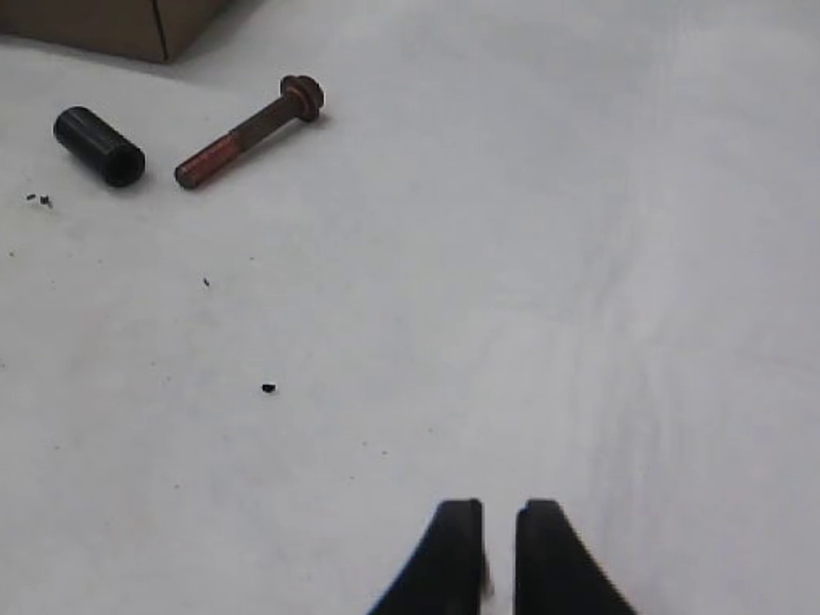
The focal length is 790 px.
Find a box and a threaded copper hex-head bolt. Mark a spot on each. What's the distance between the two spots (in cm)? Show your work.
Box: at (152, 31), depth ≈ 35.5 cm
Threaded copper hex-head bolt: at (298, 100), depth ≈ 33.4 cm
Gap in the image plane ≈ 7.9 cm
Depth gap = 35.5 − 33.4 = 2.1 cm
Distance = √(gap in the image plane² + depth gap²) = √(7.9² + 2.1²) = 8.2 cm
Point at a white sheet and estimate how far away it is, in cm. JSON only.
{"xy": [658, 264], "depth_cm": 32.0}
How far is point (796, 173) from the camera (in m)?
0.38
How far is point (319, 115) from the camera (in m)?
0.36
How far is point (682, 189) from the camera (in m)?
0.36
